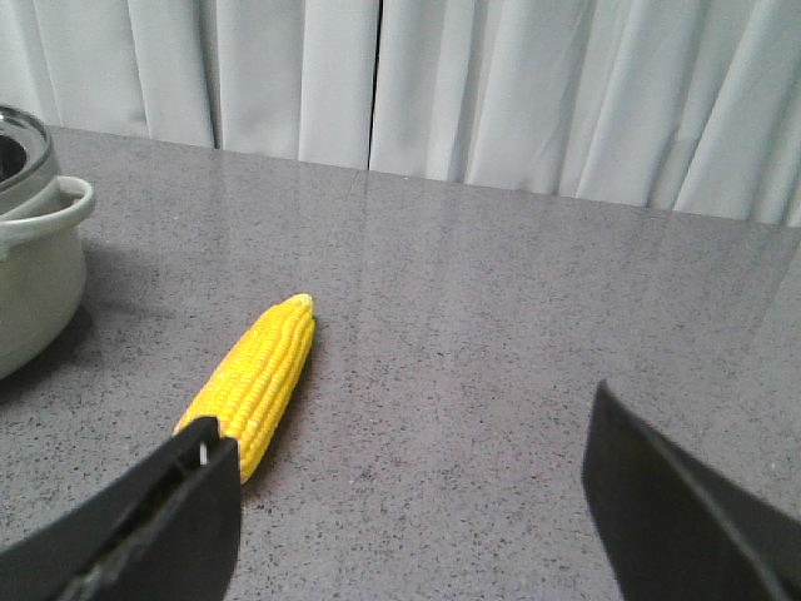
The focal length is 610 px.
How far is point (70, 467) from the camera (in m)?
0.360
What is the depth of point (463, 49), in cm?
70.1
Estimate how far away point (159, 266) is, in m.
0.553
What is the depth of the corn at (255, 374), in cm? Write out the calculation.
Actual size ≈ 4.8 cm
Edge pixels: (228, 354), (289, 398)
Size in the image = sqrt((289 - 228)^2 + (398 - 354)^2) = 75 px
Depth = focal length * actual size / size in the image = 610 * 4.8 / 75 = 39.0 cm
